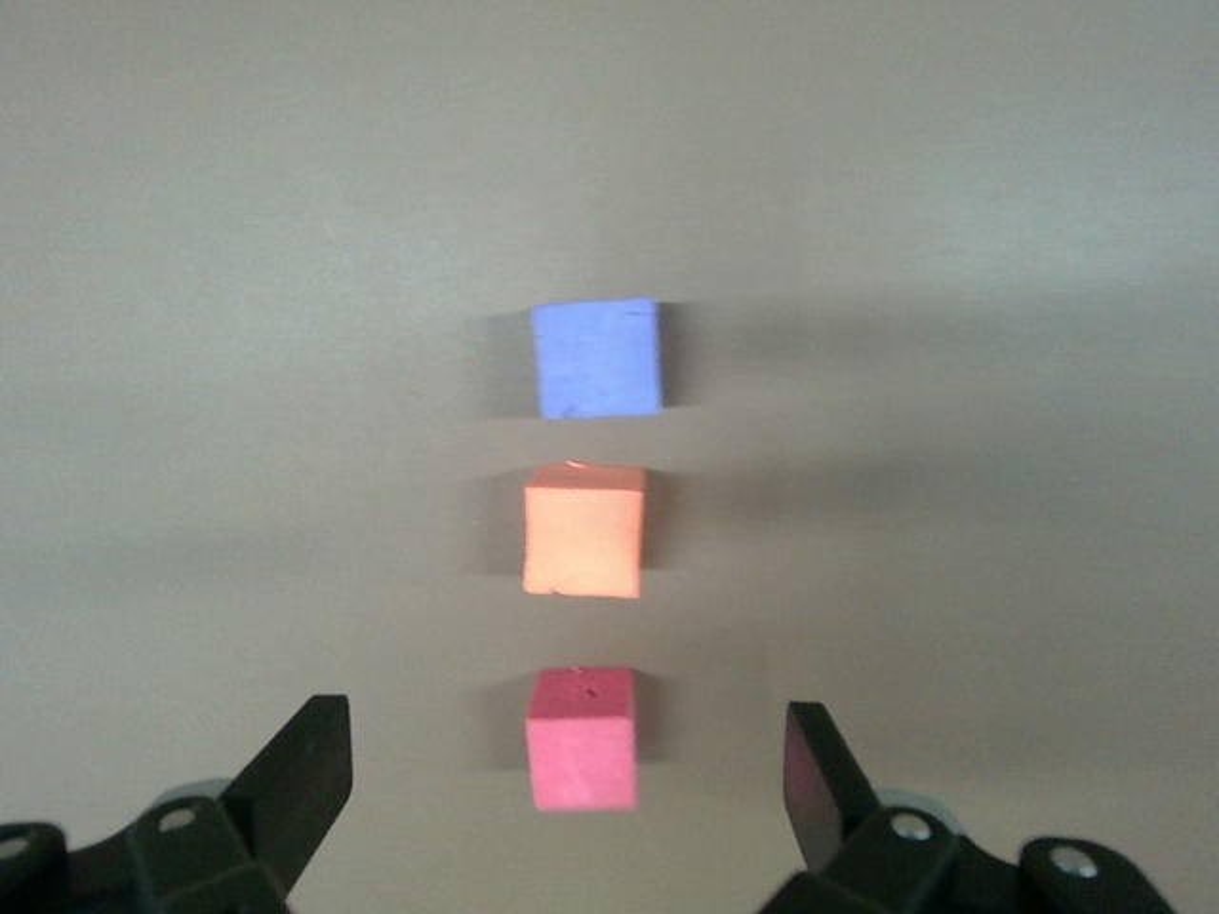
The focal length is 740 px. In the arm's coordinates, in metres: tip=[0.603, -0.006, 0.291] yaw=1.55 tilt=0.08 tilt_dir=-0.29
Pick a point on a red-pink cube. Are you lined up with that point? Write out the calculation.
Red-pink cube: at (581, 713)
Spot straight below the gripper: (606, 507)
Offset right in the image ~ -0.016 m
Offset up in the image ~ -0.123 m
Image right, in the arm's axes = (cos(yaw), sin(yaw)) = (cos(1.55), sin(1.55)) = (0.021, 1.000)
Image up, in the arm's axes = (-sin(yaw), cos(yaw)) = (-1.000, 0.021)
Move = offset right * image right + offset up * image up = -0.016 * (0.021, 1.000) + (-0.123) * (-1.000, 0.021) = (0.123, -0.019) m
Target = tip + move = (0.603, -0.006) + (0.123, -0.019) = (0.726, -0.025) m
Distance to move = sqrt(0.123**2 + (-0.019)**2) = 0.124 m
Lined up (within 0.02 m)? 0.124 >= 0.02, so no
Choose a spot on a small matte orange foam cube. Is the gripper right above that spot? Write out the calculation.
Small matte orange foam cube: at (581, 505)
Spot straight below the gripper: (606, 507)
Offset right in the image ~ -0.013 m
Offset up in the image ~ 0.001 m
Image right, in the arm's axes = (cos(yaw), sin(yaw)) = (cos(1.55), sin(1.55)) = (0.021, 1.000)
Image up, in the arm's axes = (-sin(yaw), cos(yaw)) = (-1.000, 0.021)
Move = offset right * image right + offset up * image up = -0.013 * (0.021, 1.000) + 0.001 * (-1.000, 0.021) = (-0.001, -0.013) m
Target = tip + move = (0.603, -0.006) + (-0.001, -0.013) = (0.602, -0.019) m
Distance to move = sqrt((-0.001)**2 + (-0.013)**2) = 0.013 m
Lined up (within 0.02 m)? 0.013 < 0.02, so yes
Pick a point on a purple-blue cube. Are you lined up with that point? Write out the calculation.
Purple-blue cube: at (599, 347)
Spot straight below the gripper: (606, 507)
Offset right in the image ~ -0.002 m
Offset up in the image ~ 0.085 m
Image right, in the arm's axes = (cos(yaw), sin(yaw)) = (cos(1.55), sin(1.55)) = (0.021, 1.000)
Image up, in the arm's axes = (-sin(yaw), cos(yaw)) = (-1.000, 0.021)
Move = offset right * image right + offset up * image up = -0.002 * (0.021, 1.000) + 0.085 * (-1.000, 0.021) = (-0.085, 0.000) m
Target = tip + move = (0.603, -0.006) + (-0.085, 0.000) = (0.518, -0.006) m
Distance to move = sqrt((-0.085)**2 + 0.000**2) = 0.085 m
Lined up (within 0.02 m)? 0.085 >= 0.02, so no
